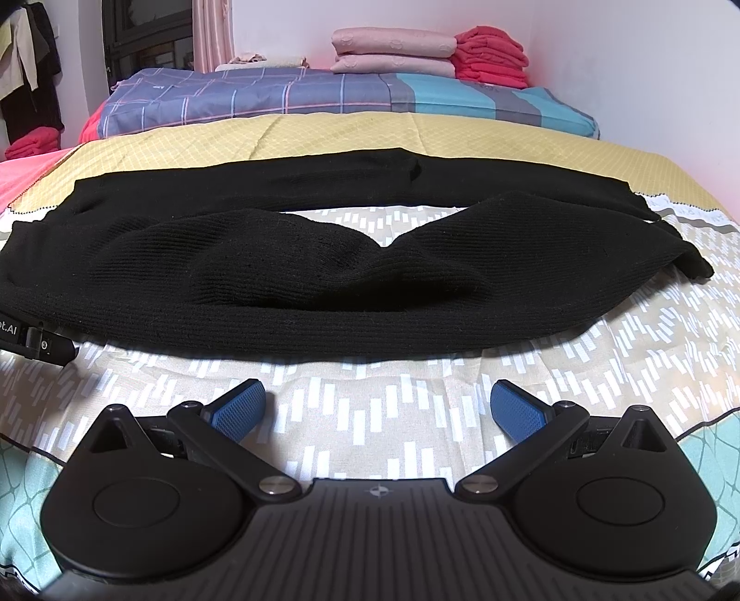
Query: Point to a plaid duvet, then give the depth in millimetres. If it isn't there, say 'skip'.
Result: [277, 95], 861 millimeters
